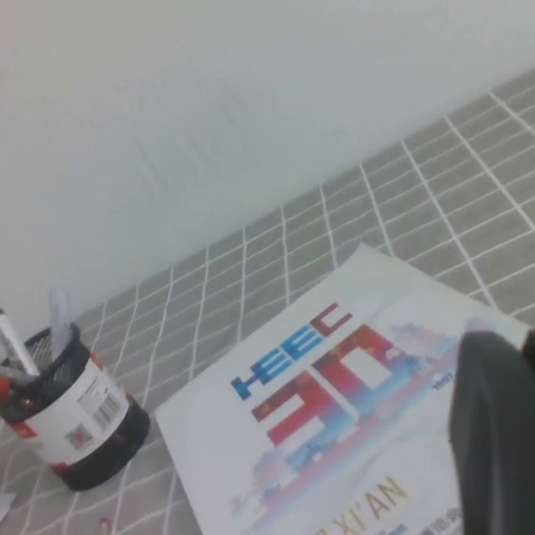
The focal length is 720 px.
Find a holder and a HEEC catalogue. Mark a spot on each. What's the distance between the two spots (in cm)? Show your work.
Holder: pixel (75, 422), depth ≈ 52.8 cm
HEEC catalogue: pixel (338, 416), depth ≈ 42.2 cm
Offset across the image ≈ 17.9 cm
Depth offset = 52.8 - 42.2 = 10.6 cm
Total distance = √(offset across the image² + depth offset²) = √(17.9² + 10.6²) = 20.8 cm
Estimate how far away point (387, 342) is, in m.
0.452
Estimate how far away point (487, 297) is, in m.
0.463
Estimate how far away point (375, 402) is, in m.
0.414
